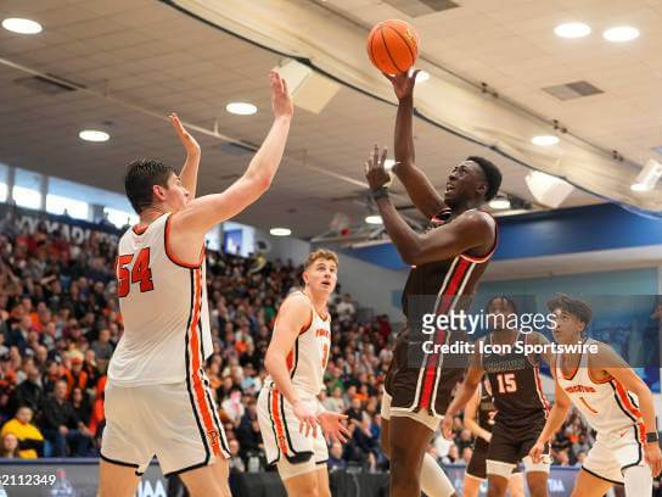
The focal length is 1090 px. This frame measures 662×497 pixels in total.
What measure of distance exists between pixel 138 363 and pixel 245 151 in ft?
45.3

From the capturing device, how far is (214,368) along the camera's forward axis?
16.4 meters

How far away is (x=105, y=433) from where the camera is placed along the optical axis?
496 cm

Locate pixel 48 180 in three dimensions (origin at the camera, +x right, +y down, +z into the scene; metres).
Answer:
(-6.18, -1.47, 23.87)

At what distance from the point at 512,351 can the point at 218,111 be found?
310 inches

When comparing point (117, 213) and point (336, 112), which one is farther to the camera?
point (117, 213)

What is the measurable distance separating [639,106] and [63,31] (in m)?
8.13

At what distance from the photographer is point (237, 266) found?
82.2ft

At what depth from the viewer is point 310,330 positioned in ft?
23.9

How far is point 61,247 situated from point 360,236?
5814mm

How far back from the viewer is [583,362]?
7422 millimetres

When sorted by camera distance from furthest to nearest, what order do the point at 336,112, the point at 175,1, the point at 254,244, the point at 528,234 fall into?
the point at 254,244
the point at 528,234
the point at 336,112
the point at 175,1

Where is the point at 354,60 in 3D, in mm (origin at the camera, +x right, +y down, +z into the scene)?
(276, -2184, 12662)

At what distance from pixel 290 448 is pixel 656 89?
9868 mm

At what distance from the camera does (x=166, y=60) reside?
14.0 metres

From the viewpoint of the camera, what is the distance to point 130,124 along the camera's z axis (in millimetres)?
17169

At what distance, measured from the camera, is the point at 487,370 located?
375 inches

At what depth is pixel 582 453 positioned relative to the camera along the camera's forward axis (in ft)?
64.8

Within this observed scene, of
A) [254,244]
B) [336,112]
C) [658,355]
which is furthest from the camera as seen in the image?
[254,244]

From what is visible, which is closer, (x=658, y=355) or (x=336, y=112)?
(x=658, y=355)

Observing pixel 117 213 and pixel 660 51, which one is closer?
pixel 660 51

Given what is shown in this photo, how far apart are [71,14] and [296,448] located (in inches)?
286

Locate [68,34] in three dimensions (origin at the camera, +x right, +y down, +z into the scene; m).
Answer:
(-3.16, -2.57, 13.17)
